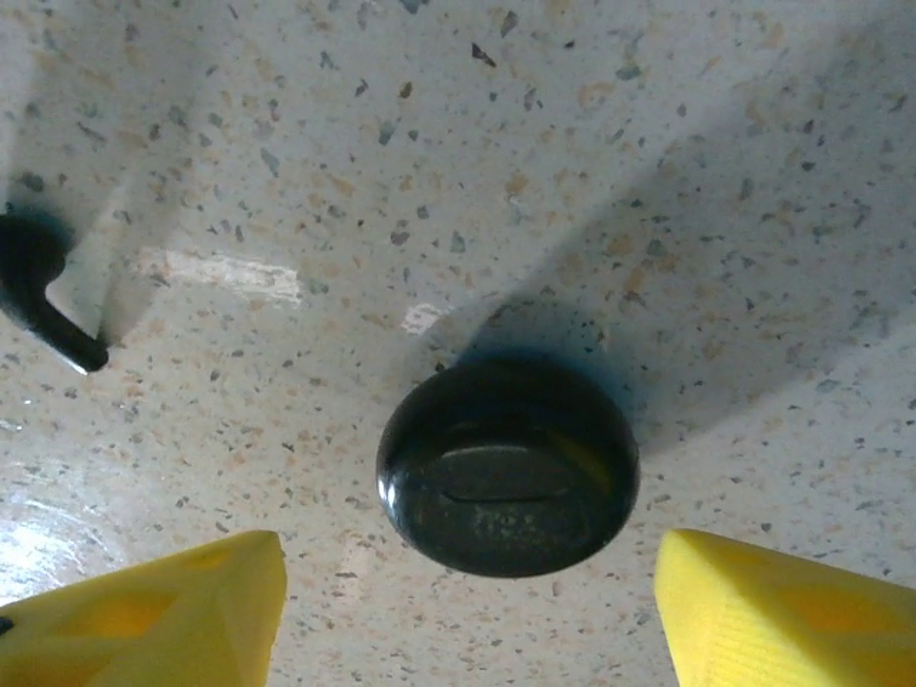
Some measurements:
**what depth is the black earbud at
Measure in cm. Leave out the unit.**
9.6

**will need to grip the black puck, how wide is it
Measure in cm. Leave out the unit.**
4.7

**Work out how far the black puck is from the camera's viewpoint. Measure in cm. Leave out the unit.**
9.4

